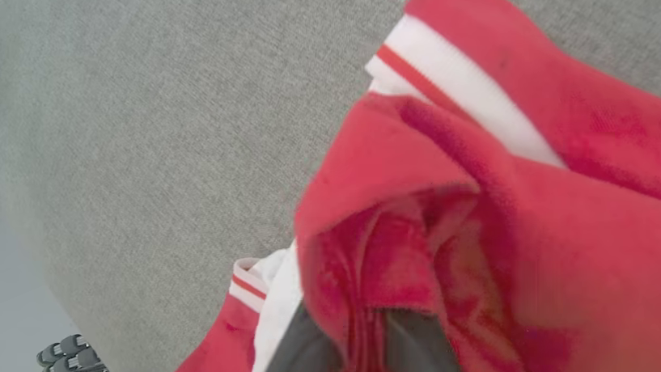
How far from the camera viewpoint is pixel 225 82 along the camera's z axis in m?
0.181

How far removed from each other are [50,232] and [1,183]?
0.073 metres

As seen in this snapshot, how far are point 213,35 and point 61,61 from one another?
0.122 meters

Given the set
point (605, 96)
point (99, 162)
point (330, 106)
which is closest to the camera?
point (605, 96)

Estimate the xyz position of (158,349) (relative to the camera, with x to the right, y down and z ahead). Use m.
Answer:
(-0.084, 0.081, 0.200)

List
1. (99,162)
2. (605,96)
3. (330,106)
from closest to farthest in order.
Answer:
(605,96) < (330,106) < (99,162)

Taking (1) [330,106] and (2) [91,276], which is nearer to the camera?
(1) [330,106]

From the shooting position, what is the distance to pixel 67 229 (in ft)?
0.793

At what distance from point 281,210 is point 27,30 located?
235mm

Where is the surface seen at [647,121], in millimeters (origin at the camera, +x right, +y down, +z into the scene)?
(89, -18, 106)

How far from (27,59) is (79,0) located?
0.062 metres

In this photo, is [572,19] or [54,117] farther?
[54,117]

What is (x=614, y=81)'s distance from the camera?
110mm

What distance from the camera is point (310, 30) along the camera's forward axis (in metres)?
0.164

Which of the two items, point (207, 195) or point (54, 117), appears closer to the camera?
point (207, 195)

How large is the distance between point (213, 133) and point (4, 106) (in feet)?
0.659

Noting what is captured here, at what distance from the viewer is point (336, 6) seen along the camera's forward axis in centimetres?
16.0

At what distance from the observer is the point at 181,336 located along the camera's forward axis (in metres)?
0.191

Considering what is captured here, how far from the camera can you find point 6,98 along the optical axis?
0.281 metres

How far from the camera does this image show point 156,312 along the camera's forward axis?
201 millimetres

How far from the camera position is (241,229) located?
0.172 m

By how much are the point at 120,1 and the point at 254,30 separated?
3.88 inches

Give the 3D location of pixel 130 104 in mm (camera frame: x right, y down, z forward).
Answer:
(-102, -41, 211)
